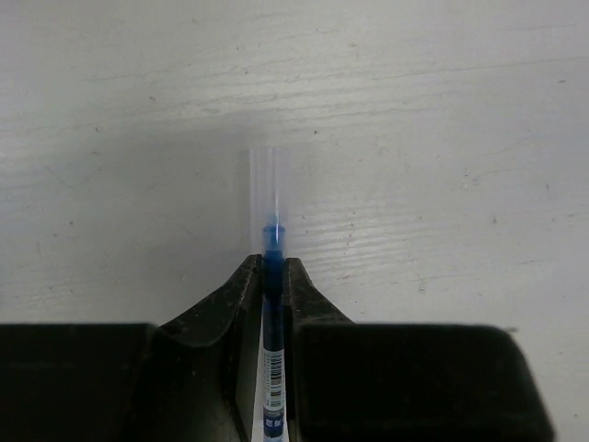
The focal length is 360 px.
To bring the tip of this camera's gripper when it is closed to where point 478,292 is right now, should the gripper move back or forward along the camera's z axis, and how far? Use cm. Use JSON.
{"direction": "forward", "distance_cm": 3.1}

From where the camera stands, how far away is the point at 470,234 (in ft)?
0.566

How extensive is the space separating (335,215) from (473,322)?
9.4 cm

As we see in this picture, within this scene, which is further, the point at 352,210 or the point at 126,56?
the point at 352,210

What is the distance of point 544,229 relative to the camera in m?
0.177

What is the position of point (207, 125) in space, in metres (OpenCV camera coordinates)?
(-0.033, -0.040, 0.148)

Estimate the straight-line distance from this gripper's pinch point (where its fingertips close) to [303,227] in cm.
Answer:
2.3

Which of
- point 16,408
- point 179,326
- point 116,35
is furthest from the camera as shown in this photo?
point 116,35

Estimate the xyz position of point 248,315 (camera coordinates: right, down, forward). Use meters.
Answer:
(-0.010, 0.024, 0.095)

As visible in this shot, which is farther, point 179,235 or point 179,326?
point 179,235

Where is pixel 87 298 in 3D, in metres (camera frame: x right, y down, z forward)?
(-0.088, 0.033, 0.158)

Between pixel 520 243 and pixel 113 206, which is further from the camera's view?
pixel 520 243

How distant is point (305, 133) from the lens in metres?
0.153

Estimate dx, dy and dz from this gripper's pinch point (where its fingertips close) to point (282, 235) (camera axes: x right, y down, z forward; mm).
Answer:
(3, -12, 1)

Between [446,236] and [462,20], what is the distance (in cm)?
9.4

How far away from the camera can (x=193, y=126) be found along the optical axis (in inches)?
5.78

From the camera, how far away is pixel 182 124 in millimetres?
146

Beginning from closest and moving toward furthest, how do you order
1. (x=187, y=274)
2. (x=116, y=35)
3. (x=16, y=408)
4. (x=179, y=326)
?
(x=16, y=408) < (x=179, y=326) < (x=116, y=35) < (x=187, y=274)

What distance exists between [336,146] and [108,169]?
0.095 metres

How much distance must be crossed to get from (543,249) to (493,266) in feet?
0.089

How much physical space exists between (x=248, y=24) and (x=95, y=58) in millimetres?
61

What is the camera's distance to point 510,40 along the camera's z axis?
0.506 feet

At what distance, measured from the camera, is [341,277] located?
0.170m

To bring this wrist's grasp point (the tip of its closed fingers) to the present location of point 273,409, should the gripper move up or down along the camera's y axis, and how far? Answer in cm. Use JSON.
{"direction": "down", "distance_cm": 6.4}

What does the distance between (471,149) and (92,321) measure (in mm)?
188

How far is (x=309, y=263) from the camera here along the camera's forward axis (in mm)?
166

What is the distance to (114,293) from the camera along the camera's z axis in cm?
15.8
